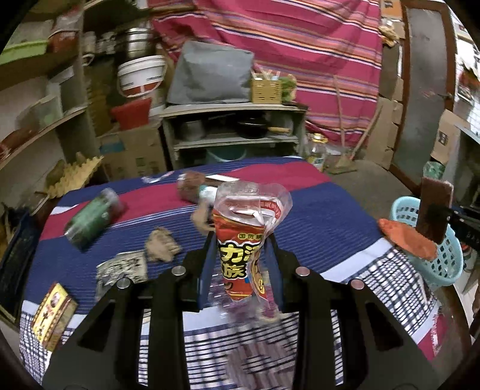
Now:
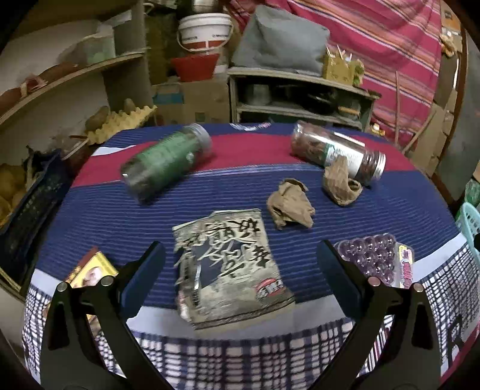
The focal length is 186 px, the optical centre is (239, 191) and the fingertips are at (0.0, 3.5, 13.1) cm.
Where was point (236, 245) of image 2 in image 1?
[123, 275]
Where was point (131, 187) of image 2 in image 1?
[71, 241]
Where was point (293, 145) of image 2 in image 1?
[180, 192]
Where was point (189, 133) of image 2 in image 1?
[104, 197]
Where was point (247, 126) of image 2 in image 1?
[155, 178]
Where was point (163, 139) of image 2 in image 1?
[89, 202]
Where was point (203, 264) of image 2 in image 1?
[107, 287]
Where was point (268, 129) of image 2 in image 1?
[170, 177]
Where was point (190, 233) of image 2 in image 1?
[103, 269]
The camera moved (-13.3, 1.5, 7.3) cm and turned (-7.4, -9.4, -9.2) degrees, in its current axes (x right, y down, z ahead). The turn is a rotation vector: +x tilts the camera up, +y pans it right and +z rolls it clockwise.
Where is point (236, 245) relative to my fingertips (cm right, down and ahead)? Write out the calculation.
Match in image 1: (123, 275)
Lens distortion: too large to triangulate
Depth by eye: about 16.0 cm
Right of the camera: about -0.3 cm
Down from the camera: about 4.8 cm
From the fingertips = (right, down, depth) - fingertips = (-0.3, 4.8, 16.0) - (0.0, 3.5, 13.1) = (-0.3, 1.3, 2.9) cm
Between the fingers? no
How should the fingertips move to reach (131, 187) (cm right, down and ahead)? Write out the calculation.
Match in image 1: (71, 241)
Lens distortion: too large to triangulate
Depth by eye: about 18.5 cm
Right of the camera: about -12.2 cm
Down from the camera: about -0.4 cm
From the fingertips = (right, down, depth) - fingertips = (-12.2, -0.4, 18.5) - (0.0, 3.5, 13.1) = (-12.2, -3.9, 5.4) cm
Between the fingers? no
